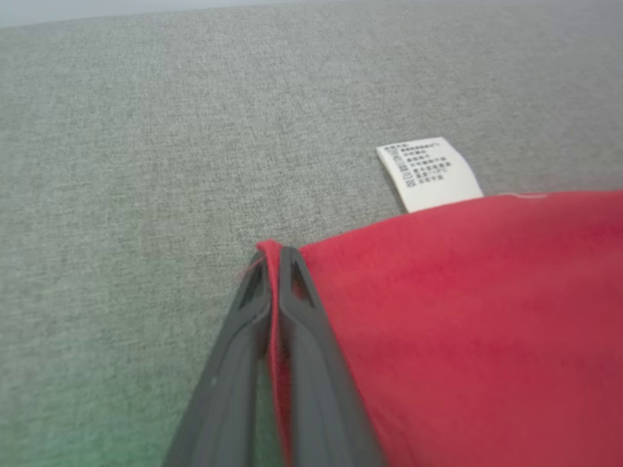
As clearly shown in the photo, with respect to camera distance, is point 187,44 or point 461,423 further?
point 187,44

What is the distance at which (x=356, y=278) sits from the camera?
0.316 ft

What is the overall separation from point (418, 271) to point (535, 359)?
0.125 feet

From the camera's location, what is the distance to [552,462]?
80 millimetres

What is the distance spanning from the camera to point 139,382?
77 millimetres

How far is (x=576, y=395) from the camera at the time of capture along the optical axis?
0.089 metres

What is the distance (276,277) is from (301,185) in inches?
1.48

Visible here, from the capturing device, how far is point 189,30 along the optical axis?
151 mm

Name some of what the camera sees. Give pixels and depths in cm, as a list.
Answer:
- care label [428, 174]: 11.9 cm

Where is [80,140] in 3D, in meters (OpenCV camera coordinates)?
(-0.083, -0.034, 0.110)

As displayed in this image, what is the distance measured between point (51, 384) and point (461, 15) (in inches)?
9.48

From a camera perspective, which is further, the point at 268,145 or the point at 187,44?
the point at 187,44

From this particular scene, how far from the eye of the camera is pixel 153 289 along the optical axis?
0.089m

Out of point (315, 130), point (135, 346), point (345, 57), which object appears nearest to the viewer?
point (135, 346)

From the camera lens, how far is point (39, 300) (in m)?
0.083

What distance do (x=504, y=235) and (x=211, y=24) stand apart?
0.155 meters

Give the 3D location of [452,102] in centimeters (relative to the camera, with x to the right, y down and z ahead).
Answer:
(5.8, -5.4, 14.4)

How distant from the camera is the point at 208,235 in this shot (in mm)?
98
